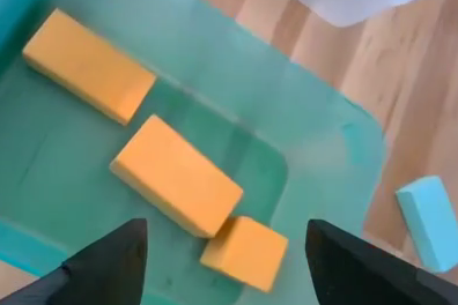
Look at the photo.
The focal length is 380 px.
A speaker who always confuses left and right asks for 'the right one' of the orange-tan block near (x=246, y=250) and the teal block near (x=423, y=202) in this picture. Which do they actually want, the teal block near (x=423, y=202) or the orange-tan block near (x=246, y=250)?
the orange-tan block
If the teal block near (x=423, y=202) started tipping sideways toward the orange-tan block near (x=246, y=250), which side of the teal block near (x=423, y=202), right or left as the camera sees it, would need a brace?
left
